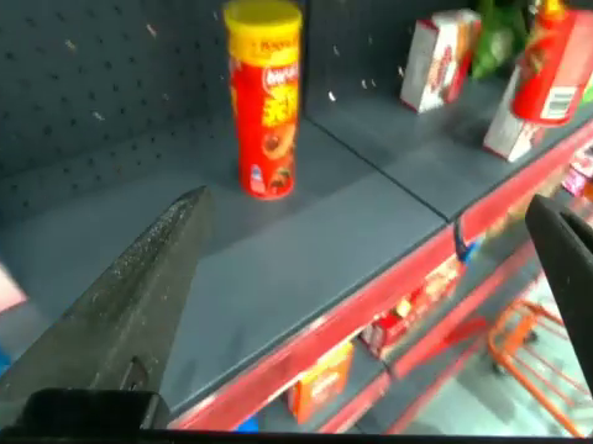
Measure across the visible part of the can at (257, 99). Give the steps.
Real size ~ 7.0 cm
Opposite edges: (231, 99), (299, 99)
Size in pixels = 299 - 231 = 68 px
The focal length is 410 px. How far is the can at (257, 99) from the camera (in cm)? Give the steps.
Distance from the camera = focal length * real size / size in pixels = 410 * 7.0 / 68 = 42.2 cm
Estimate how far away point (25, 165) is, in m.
0.408
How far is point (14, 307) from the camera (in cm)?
36.1
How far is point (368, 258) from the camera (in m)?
0.450
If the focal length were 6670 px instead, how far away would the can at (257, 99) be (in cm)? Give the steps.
Distance from the camera = focal length * real size / size in pixels = 6670 * 7.0 / 68 = 686.6 cm
